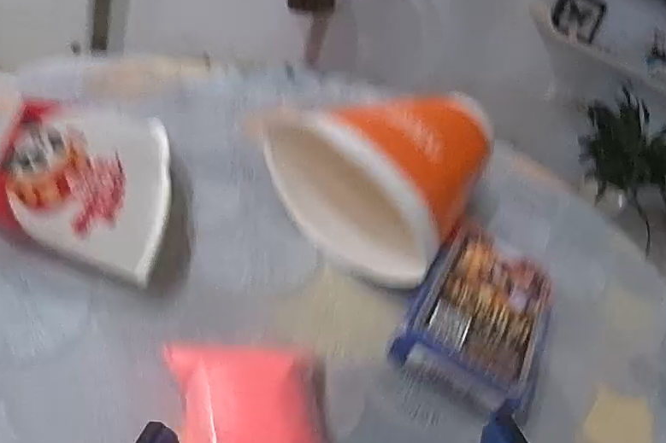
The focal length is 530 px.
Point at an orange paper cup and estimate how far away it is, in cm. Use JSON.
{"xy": [384, 173], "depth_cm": 20.2}
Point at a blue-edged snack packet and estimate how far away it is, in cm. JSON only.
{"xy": [474, 318], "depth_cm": 20.9}
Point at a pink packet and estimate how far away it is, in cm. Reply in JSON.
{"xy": [257, 429], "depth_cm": 14.6}
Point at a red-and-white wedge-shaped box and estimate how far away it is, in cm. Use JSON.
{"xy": [85, 186], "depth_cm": 17.3}
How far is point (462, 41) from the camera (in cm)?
163.8
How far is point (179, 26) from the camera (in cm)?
158.0
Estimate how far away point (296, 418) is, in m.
0.15
